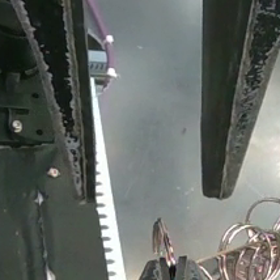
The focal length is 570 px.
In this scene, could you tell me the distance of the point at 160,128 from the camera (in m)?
0.58

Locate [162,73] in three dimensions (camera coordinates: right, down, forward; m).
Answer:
(0.026, -0.070, 0.625)

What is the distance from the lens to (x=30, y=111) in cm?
53.6

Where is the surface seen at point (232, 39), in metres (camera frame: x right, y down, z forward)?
(0.017, -0.018, 0.106)

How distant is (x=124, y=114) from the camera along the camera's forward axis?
1.905 ft

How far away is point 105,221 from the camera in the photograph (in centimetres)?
51.2

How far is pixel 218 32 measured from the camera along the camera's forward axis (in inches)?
4.58

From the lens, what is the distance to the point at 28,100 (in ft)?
1.77

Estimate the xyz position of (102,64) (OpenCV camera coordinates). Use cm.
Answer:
(-3.7, -7.5, 59.4)

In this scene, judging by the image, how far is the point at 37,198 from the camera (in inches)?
19.74

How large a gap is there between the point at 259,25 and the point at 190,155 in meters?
0.48

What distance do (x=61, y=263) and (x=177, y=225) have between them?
119mm

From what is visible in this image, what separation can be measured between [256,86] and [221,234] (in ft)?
1.47

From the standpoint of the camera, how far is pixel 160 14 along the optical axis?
672 millimetres

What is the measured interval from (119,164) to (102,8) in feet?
0.64

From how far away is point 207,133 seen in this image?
0.13 meters
